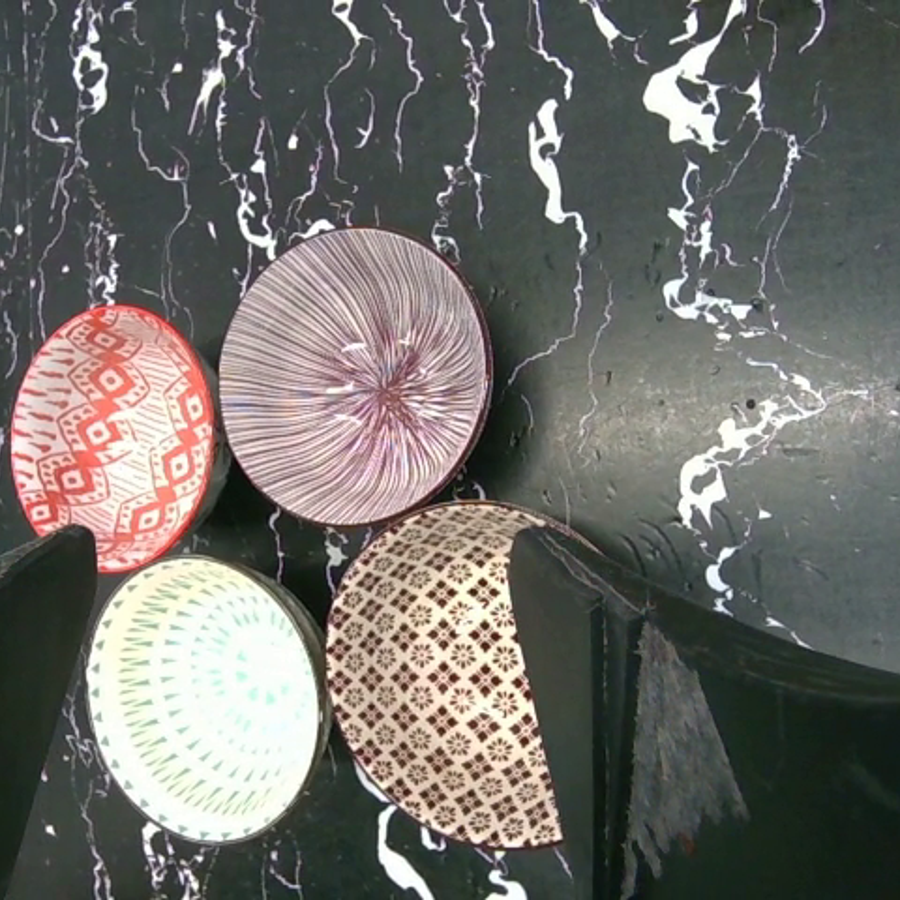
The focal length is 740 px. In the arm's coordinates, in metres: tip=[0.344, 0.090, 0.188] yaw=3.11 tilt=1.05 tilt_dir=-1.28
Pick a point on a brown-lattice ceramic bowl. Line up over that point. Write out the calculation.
Brown-lattice ceramic bowl: at (422, 651)
Spot straight below the gripper: (482, 532)
Offset right in the picture ≈ -0.034 m
Offset up in the picture ≈ -0.049 m
Picture right, in the arm's axes = (cos(yaw), sin(yaw)) = (cos(3.11), sin(3.11)) = (-1.000, 0.032)
Picture up, in the arm's axes = (-sin(yaw), cos(yaw)) = (-0.032, -1.000)
Move = offset right * picture right + offset up * picture up = -0.034 * (-1.000, 0.032) + (-0.049) * (-0.032, -1.000) = (0.036, 0.048) m
New position = tip + move = (0.344, 0.090) + (0.036, 0.048) = (0.380, 0.138) m
Length of the move = sqrt(0.036^2 + 0.048^2) = 0.060 m
Already lined up (within 0.02 m)? 0.060 >= 0.02, so no
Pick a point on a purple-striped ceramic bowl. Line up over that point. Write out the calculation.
Purple-striped ceramic bowl: at (355, 357)
Spot straight below the gripper: (482, 532)
Offset right in the picture ≈ -0.062 m
Offset up in the picture ≈ 0.075 m
Picture right, in the arm's axes = (cos(yaw), sin(yaw)) = (cos(3.11), sin(3.11)) = (-1.000, 0.032)
Picture up, in the arm's axes = (-sin(yaw), cos(yaw)) = (-0.032, -1.000)
Move = offset right * picture right + offset up * picture up = -0.062 * (-1.000, 0.032) + 0.075 * (-0.032, -1.000) = (0.060, -0.077) m
New position = tip + move = (0.344, 0.090) + (0.060, -0.077) = (0.404, 0.013) m
Length of the move = sqrt(0.060^2 + (-0.077)^2) = 0.098 m
Already lined up (within 0.02 m)? 0.098 >= 0.02, so no
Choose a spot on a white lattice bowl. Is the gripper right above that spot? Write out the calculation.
White lattice bowl: at (205, 664)
Spot straight below the gripper: (482, 532)
Offset right in the picture ≈ -0.144 m
Offset up in the picture ≈ -0.064 m
Picture right, in the arm's axes = (cos(yaw), sin(yaw)) = (cos(3.11), sin(3.11)) = (-1.000, 0.032)
Picture up, in the arm's axes = (-sin(yaw), cos(yaw)) = (-0.032, -1.000)
Move = offset right * picture right + offset up * picture up = -0.144 * (-1.000, 0.032) + (-0.064) * (-0.032, -1.000) = (0.146, 0.059) m
New position = tip + move = (0.344, 0.090) + (0.146, 0.059) = (0.490, 0.149) m
Length of the move = sqrt(0.146^2 + 0.059^2) = 0.157 m
Lined up (within 0.02 m)? 0.157 >= 0.02, so no
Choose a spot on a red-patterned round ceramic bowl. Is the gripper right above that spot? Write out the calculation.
Red-patterned round ceramic bowl: at (119, 449)
Spot straight below the gripper: (482, 532)
Offset right in the picture ≈ -0.196 m
Offset up in the picture ≈ 0.041 m
Picture right, in the arm's axes = (cos(yaw), sin(yaw)) = (cos(3.11), sin(3.11)) = (-1.000, 0.032)
Picture up, in the arm's axes = (-sin(yaw), cos(yaw)) = (-0.032, -1.000)
Move = offset right * picture right + offset up * picture up = -0.196 * (-1.000, 0.032) + 0.041 * (-0.032, -1.000) = (0.195, -0.047) m
New position = tip + move = (0.344, 0.090) + (0.195, -0.047) = (0.539, 0.043) m
Length of the move = sqrt(0.195^2 + (-0.047)^2) = 0.201 m
Lined up (within 0.02 m)? 0.201 >= 0.02, so no
